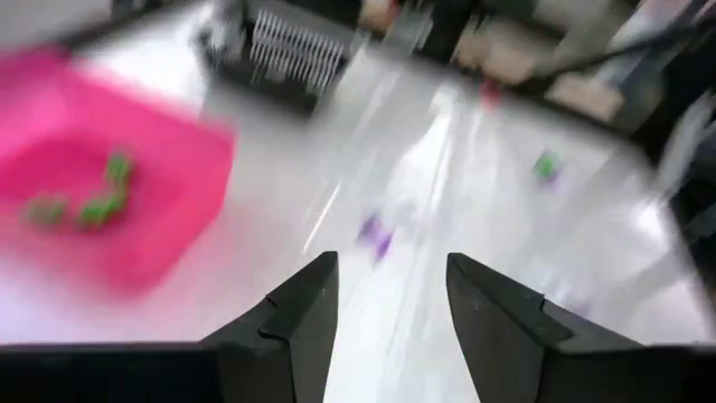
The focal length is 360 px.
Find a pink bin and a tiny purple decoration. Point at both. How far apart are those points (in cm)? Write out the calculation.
Pink bin: pixel (71, 119), depth: about 30.3 cm
Tiny purple decoration: pixel (374, 234), depth: about 32.7 cm
Gap across the image: about 27.6 cm
Depth gap = 32.7 - 30.3 = 2.4 cm
Distance = sqrt(gap across the image^2 + depth gap^2) = sqrt(27.6^2 + 2.4^2) = 27.7 cm
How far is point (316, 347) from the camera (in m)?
0.074
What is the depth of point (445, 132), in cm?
47.1
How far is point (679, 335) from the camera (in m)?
0.341
